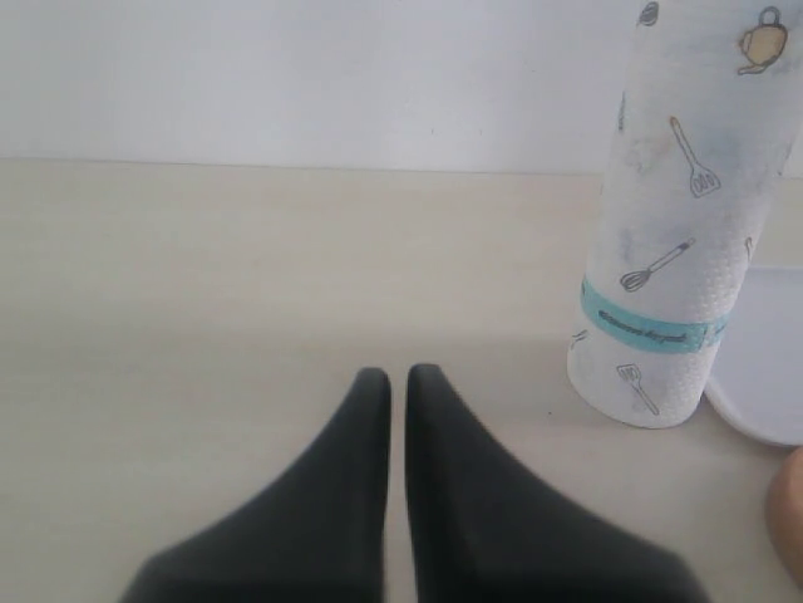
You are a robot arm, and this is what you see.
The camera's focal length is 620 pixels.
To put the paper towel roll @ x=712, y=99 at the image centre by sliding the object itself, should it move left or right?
Left.
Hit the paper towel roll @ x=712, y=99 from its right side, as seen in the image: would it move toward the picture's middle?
Yes.
